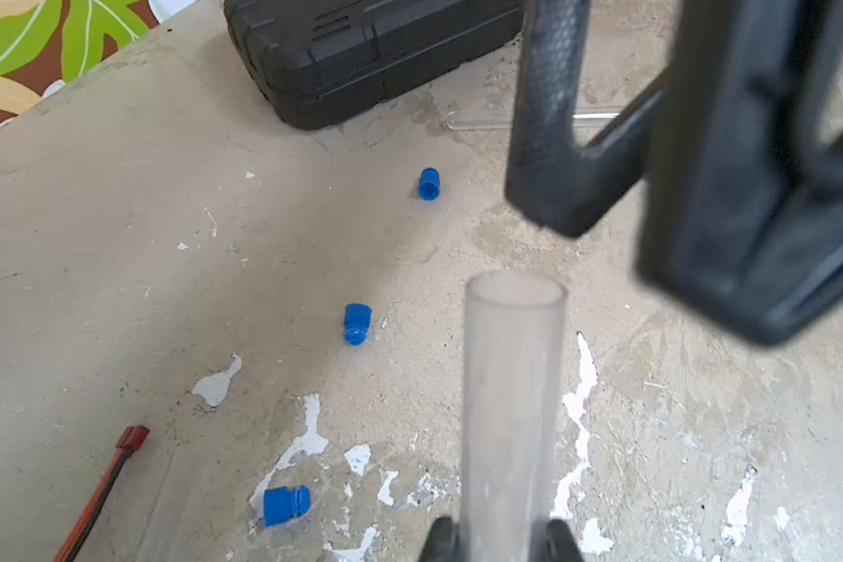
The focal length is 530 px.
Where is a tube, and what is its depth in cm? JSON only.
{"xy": [509, 554], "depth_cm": 7.9}
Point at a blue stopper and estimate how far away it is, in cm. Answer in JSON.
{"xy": [357, 312], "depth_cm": 32.1}
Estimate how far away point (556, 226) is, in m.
0.09
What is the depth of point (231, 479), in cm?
27.7
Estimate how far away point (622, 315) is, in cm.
33.5
